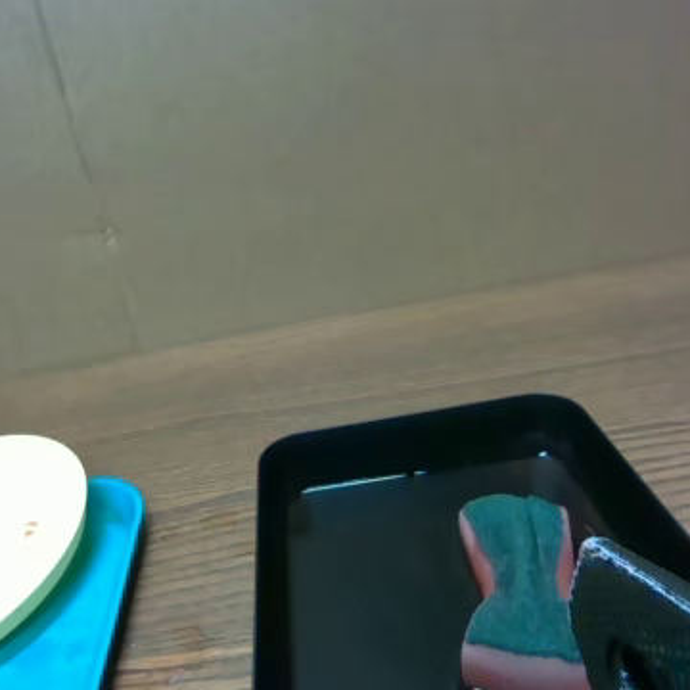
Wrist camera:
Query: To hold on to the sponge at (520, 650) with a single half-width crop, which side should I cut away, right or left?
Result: left
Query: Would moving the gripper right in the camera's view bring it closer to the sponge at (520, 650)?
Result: yes
